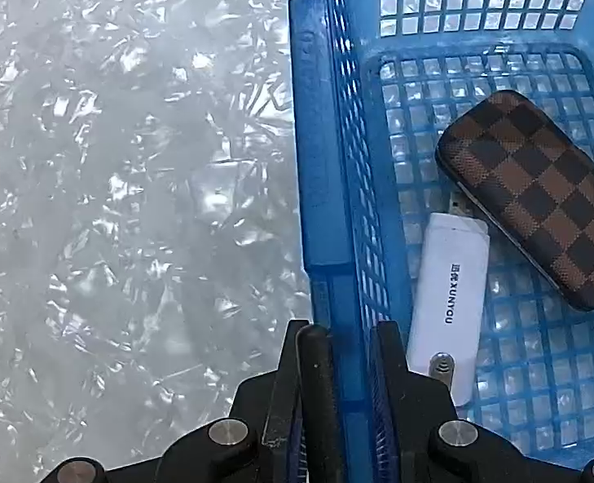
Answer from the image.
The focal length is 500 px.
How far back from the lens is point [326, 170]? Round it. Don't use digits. Ten centimetres.
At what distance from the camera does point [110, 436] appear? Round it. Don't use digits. Twenty-two centimetres.
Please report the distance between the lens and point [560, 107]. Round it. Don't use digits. Twenty-two centimetres.
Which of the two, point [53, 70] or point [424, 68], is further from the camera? Point [53, 70].
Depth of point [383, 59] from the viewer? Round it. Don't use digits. Twenty-four centimetres.
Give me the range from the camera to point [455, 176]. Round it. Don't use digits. Twenty-one centimetres.
